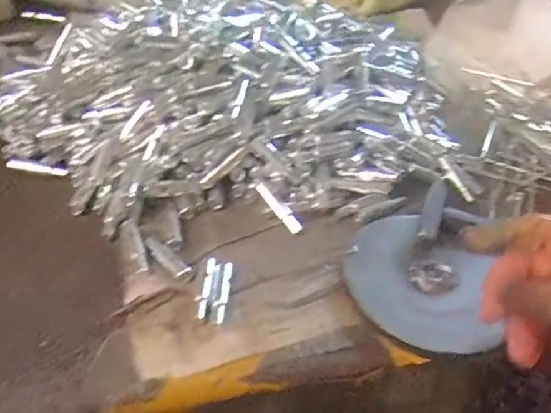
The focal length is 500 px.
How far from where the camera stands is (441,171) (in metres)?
0.456

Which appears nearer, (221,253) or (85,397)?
(85,397)

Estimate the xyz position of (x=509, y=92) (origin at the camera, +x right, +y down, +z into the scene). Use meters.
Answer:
(0.284, -0.139, 0.601)

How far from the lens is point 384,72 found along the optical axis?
49.4 centimetres

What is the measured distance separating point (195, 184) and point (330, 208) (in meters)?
0.115

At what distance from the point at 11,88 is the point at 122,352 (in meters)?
0.329

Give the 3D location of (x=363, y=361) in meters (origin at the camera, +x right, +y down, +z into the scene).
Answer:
(0.057, 0.100, 0.320)

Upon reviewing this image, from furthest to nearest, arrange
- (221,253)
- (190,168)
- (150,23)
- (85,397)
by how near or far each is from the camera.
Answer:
(150,23) → (190,168) → (221,253) → (85,397)

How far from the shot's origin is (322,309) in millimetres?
342

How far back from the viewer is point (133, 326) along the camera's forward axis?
322mm

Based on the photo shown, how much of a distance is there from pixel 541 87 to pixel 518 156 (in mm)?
148

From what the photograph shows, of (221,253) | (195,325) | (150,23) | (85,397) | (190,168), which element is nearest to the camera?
(85,397)

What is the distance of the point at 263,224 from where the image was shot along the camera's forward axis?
0.400 metres

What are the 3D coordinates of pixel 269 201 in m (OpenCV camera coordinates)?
(-0.005, -0.004, 0.405)

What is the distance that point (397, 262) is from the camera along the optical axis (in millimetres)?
369

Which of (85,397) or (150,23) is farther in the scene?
(150,23)

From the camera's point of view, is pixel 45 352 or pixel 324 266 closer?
pixel 45 352

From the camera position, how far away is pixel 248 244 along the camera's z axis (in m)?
0.385

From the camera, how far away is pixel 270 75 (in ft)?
1.443

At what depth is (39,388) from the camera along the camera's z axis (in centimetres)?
28.7

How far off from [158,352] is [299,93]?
236 millimetres

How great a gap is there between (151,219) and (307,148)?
0.141 metres

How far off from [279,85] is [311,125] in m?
0.048
